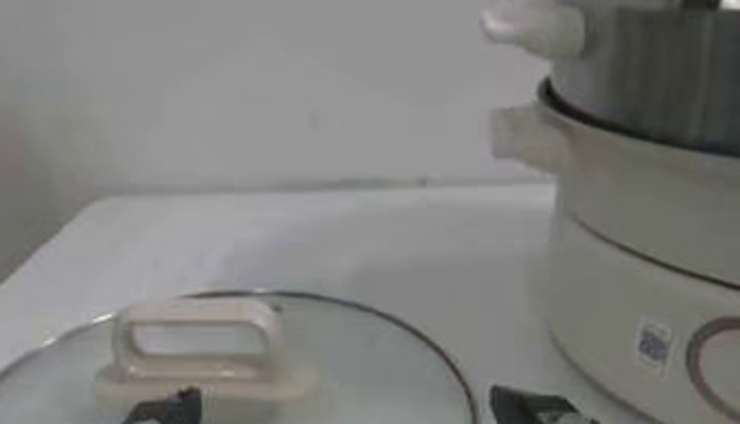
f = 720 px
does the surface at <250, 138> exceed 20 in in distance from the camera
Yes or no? Yes
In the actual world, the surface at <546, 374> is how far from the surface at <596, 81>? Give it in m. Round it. About 0.17 m
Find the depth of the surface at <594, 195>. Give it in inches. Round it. About 14 in
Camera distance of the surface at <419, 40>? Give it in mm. About 686 mm
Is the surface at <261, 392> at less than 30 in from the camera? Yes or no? Yes
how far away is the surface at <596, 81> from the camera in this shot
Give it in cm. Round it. About 35 cm
